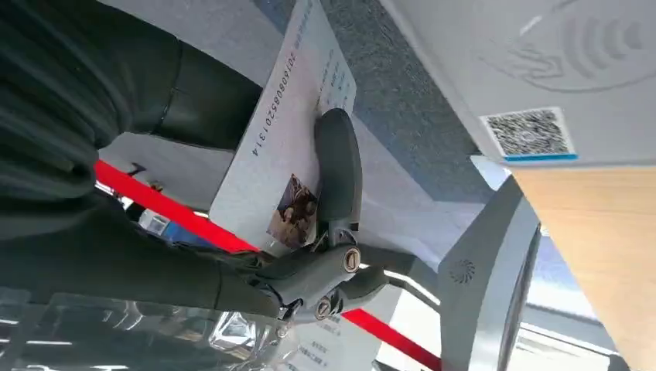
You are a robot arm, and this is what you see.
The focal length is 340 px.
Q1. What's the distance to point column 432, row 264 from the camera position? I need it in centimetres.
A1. 315 centimetres

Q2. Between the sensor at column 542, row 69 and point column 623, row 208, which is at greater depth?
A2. Point column 623, row 208

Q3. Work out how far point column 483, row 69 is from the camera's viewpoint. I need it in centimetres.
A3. 9 centimetres

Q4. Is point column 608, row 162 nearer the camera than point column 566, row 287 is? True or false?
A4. True

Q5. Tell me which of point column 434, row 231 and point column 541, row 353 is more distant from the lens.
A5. Point column 541, row 353

